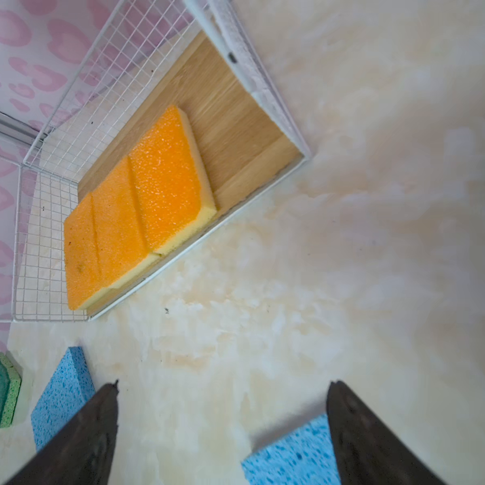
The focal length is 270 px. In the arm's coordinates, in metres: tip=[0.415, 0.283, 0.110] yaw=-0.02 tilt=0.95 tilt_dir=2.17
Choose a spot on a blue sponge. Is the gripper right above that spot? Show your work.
Blue sponge: pixel (68, 391)
Going straight down, the gripper lands at: (318, 364)
Gap right in the image: about -0.282 m
Gap up in the image: about -0.048 m
Image right, in the arm's axes = (cos(yaw), sin(yaw)) = (cos(-0.02), sin(-0.02)) = (1.000, -0.020)
Image up, in the arm's axes = (-sin(yaw), cos(yaw)) = (0.020, 1.000)
Move = gap right * image right + gap up * image up = -0.282 * (1.000, -0.020) + (-0.048) * (0.020, 1.000) = (-0.283, -0.042) m
Goal = tip + move = (0.415, 0.283) + (-0.283, -0.042) = (0.132, 0.241) m
Length of the move = sqrt((-0.283)^2 + (-0.042)^2) = 0.286 m
Lined up (within 0.02 m)? 0.286 >= 0.02, so no
